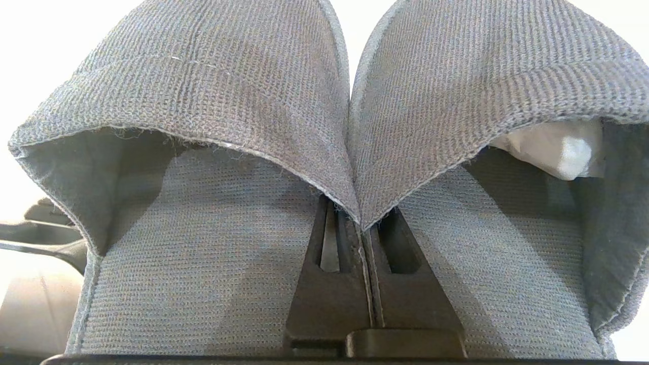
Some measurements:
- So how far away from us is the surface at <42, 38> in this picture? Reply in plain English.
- The distance between the lens and the surface at <42, 38> is 48.0 centimeters.
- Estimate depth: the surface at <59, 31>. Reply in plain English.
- Seen from the camera, the surface at <59, 31> lies at a depth of 47.9 centimeters.
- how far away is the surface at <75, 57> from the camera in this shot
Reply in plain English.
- The depth of the surface at <75, 57> is 48.4 centimeters.
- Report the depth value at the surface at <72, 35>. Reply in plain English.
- In camera coordinates, the surface at <72, 35> has a depth of 48.1 centimeters.
